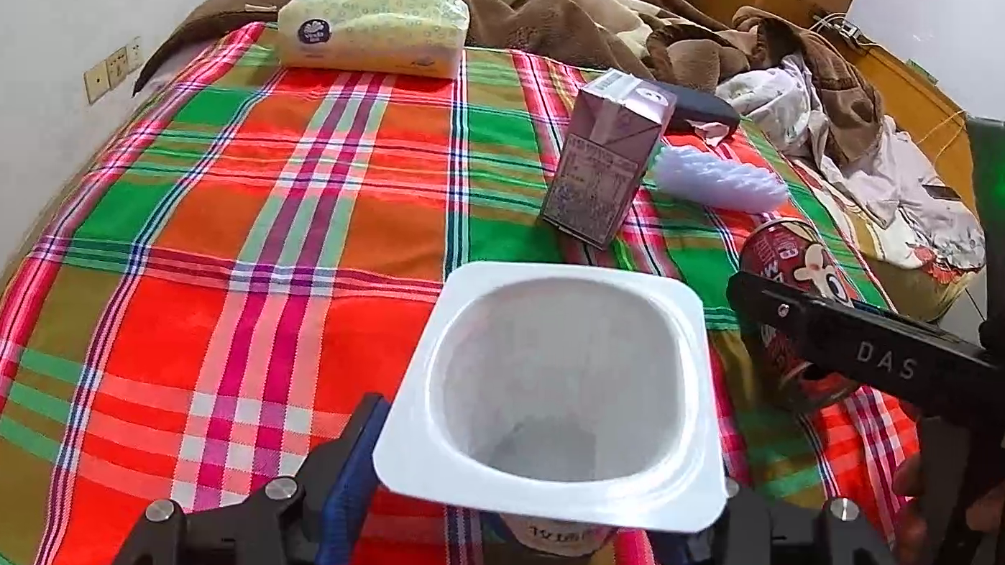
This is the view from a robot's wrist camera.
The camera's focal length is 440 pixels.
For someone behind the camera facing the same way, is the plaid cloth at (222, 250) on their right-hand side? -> no
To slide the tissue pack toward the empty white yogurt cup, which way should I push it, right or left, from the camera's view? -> right
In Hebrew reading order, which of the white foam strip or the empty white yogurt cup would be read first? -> the white foam strip
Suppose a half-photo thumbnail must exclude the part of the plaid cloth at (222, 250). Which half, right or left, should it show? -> right
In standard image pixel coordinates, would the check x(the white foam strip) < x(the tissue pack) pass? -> no
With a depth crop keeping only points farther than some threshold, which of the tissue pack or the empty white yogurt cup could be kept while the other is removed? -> the tissue pack
